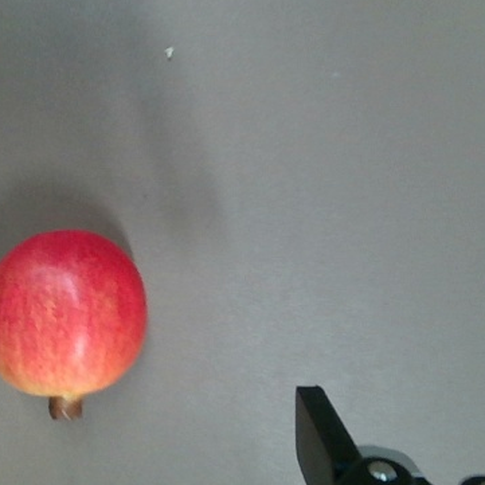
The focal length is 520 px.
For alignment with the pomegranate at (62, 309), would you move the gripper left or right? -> left
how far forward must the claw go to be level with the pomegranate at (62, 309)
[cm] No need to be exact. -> 5
